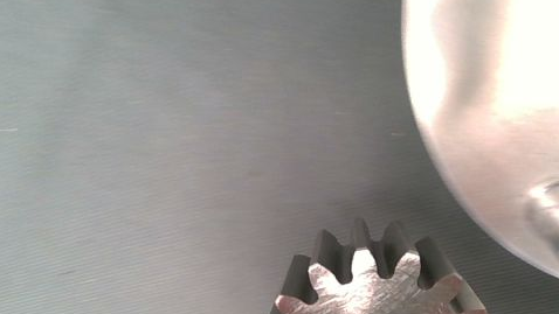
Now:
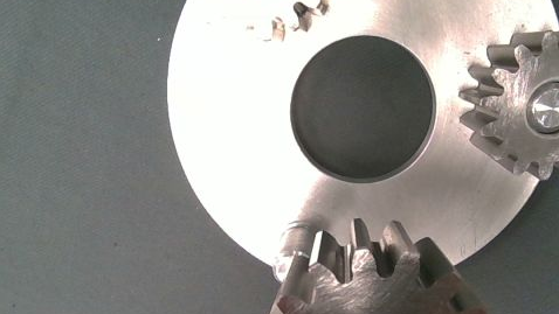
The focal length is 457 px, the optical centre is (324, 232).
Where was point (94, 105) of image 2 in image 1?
out of view
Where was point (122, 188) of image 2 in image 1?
[289, 76]
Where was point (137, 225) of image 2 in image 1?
[297, 140]
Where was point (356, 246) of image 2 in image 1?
on the gripper
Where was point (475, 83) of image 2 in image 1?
out of view
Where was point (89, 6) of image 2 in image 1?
out of view
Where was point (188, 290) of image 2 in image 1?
hidden
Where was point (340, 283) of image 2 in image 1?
moved
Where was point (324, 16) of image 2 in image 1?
out of view
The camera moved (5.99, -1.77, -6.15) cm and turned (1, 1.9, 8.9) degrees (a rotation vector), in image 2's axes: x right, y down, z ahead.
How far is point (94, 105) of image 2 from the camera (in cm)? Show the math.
Match in image 1: out of view, so can't triangulate
Estimated depth ≈ 16.4 cm
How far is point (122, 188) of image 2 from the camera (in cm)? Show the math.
Match in image 1: (289, 76)
Lens distortion: small
With the camera's turn undone = (289, 76) rotated by (-1, -1.9, -8.9) degrees = (251, 93)
Shift in x = 251 − 122 = 129 px
Pixels from centre = 251 − 324 = -73 px
Depth = (focal length × move right − pixels from centre × move ahead) / shift = (457 × 5.99 − (-73) × (-6.15)) / 129 = (2737.43 − 448.95) / 129 = 2288.48 / 129 = 17.7 cm
